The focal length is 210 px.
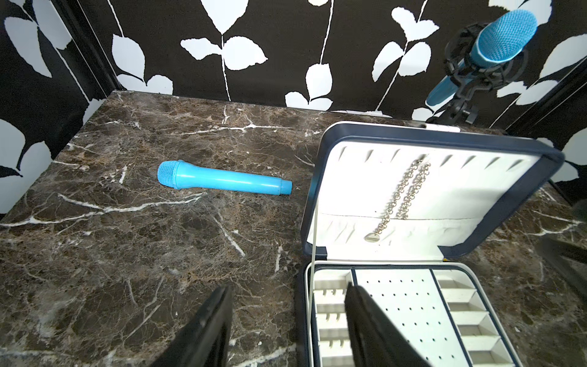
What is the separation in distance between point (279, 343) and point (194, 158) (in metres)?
0.338

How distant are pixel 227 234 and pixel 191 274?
7.3 centimetres

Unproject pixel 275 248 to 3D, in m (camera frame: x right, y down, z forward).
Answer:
(-0.022, 0.107, 0.333)

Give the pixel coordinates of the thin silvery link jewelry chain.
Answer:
[418, 182]

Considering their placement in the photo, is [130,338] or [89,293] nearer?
[130,338]

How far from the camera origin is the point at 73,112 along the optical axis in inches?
18.09

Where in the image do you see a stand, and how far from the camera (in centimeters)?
(459, 95), 28.7 centimeters

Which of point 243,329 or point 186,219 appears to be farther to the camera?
point 186,219

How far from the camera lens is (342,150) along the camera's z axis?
190 millimetres

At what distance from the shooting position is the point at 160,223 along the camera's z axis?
335mm

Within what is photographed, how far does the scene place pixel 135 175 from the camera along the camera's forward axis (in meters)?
0.383

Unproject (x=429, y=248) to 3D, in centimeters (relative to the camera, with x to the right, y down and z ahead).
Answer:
(19.4, 9.1, 28.2)

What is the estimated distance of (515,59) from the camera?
0.272m

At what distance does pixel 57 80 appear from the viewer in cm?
42.4

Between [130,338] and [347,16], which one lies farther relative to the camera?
[347,16]

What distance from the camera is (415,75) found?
540 millimetres

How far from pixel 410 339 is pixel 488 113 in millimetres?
723

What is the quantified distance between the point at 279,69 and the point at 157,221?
429 millimetres

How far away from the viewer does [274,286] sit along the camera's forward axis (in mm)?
300

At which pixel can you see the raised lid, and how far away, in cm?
(444, 142), 18.8 cm
